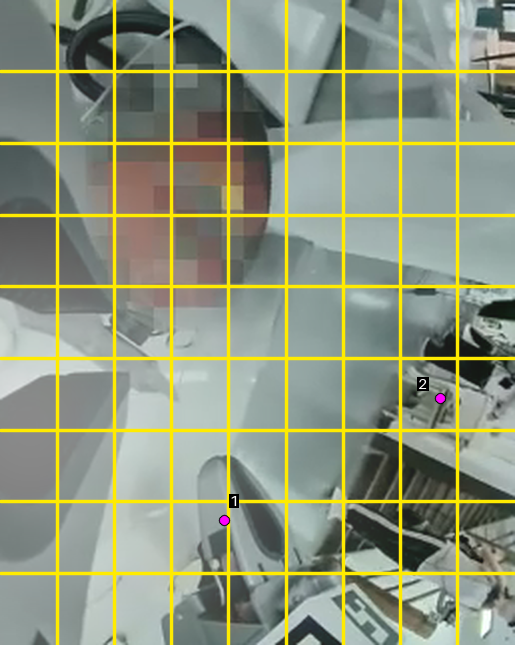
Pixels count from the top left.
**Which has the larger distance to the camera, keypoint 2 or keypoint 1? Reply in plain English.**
Of keypoint 2 and keypoint 1, the one farther from the camera is keypoint 2.

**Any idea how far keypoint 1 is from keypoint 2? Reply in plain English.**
The segment joining keypoint 1 and keypoint 2 has a length of 242.6 centimeters.

